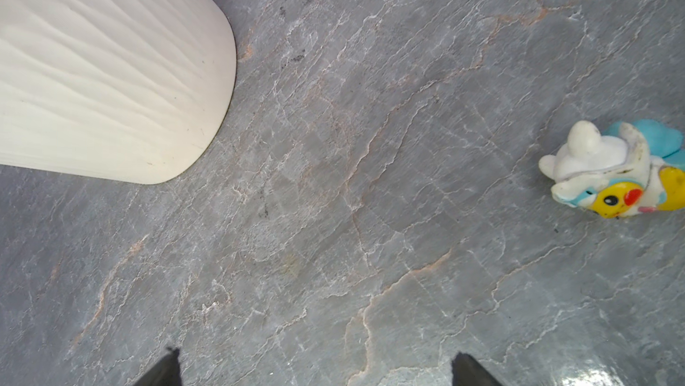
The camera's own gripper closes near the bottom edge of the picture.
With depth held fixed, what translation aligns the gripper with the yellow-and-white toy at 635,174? The end effector points straight at the yellow-and-white toy at 635,174 after shifting 15.6 cm right and 2.6 cm up.
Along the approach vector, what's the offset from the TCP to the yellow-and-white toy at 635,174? Counting only the direction the gripper points, the yellow-and-white toy at 635,174 is ahead of the jaw tips by 7.6 cm.
